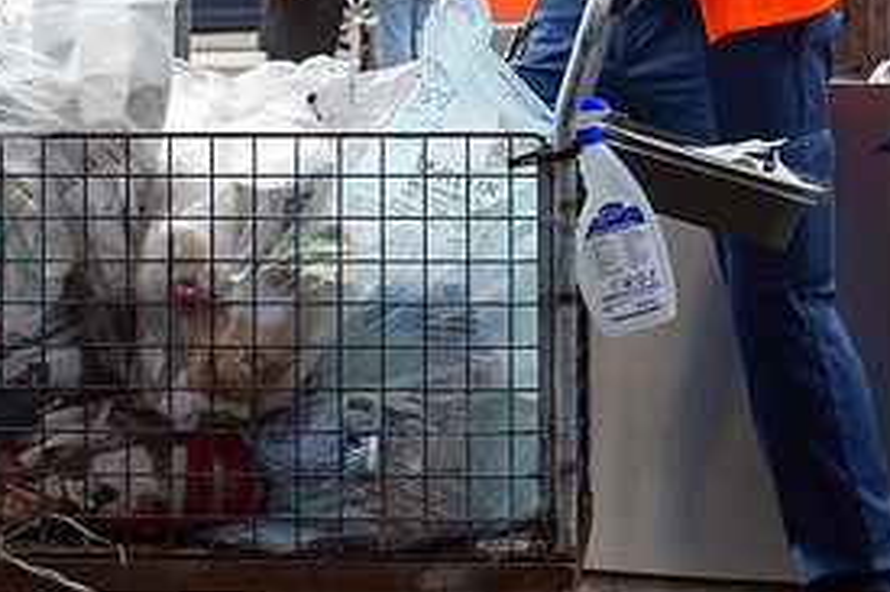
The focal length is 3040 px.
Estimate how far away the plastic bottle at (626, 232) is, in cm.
386.1
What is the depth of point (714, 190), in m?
3.980
